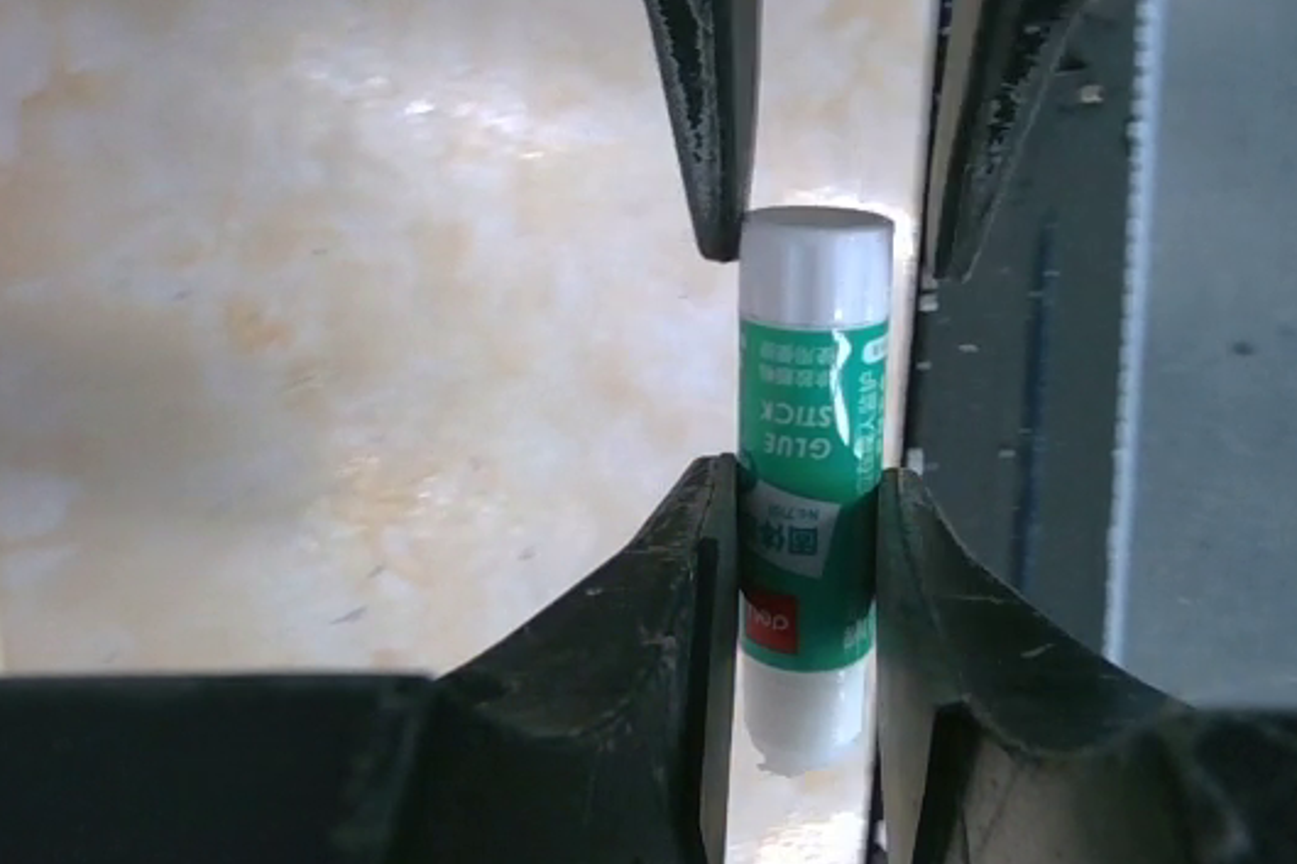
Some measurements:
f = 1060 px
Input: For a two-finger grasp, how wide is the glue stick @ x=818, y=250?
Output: 0.7 inches
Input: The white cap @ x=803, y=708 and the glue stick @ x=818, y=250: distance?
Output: 2.5 inches
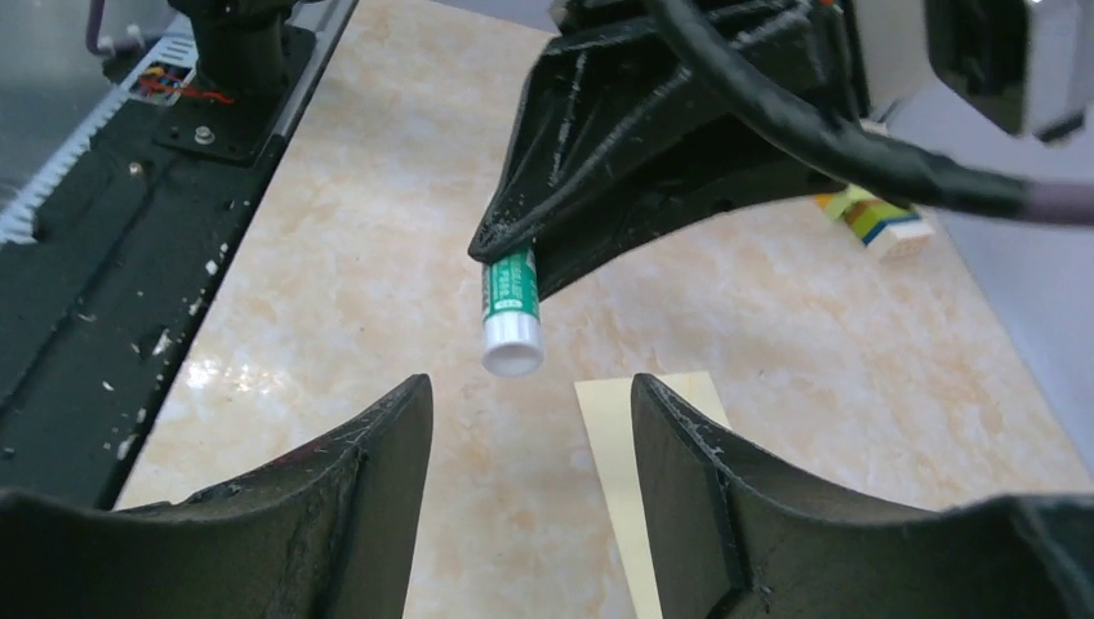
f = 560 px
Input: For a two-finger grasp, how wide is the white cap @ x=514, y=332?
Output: 0.7 inches
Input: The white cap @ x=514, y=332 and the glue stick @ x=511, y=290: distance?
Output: 0.7 inches
